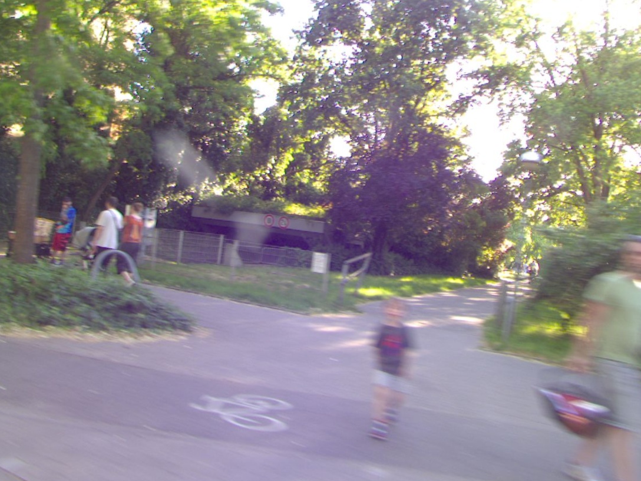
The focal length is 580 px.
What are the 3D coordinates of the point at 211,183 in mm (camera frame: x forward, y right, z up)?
(31111, -5821, 2956)

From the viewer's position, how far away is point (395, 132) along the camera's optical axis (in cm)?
2471

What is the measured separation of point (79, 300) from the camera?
25.9 ft

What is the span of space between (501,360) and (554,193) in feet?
144

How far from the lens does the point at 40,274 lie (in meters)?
7.87

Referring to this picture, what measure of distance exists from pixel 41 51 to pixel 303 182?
30729 millimetres

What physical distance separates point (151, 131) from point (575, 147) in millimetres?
22012

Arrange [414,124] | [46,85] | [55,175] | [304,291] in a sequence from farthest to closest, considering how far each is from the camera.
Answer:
[414,124]
[55,175]
[304,291]
[46,85]

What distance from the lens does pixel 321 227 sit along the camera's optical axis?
2675cm

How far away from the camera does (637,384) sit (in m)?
4.13

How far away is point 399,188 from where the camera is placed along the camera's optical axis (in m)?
24.5

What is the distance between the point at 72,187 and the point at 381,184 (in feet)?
47.7

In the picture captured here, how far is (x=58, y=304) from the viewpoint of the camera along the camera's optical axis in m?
7.77

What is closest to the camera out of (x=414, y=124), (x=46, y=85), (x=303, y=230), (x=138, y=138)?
(x=46, y=85)

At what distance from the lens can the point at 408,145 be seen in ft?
83.6

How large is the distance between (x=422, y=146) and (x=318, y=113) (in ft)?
16.9

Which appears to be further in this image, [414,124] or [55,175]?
[414,124]

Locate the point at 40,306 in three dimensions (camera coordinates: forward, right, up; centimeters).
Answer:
(754, -363, -83)

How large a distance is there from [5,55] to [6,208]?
42.6 feet

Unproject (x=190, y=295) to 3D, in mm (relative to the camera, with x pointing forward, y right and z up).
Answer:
(12301, -2755, -1107)

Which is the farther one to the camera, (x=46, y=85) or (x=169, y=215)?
(x=169, y=215)

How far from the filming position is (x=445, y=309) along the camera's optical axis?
51.6 ft

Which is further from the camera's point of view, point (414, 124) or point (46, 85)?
point (414, 124)
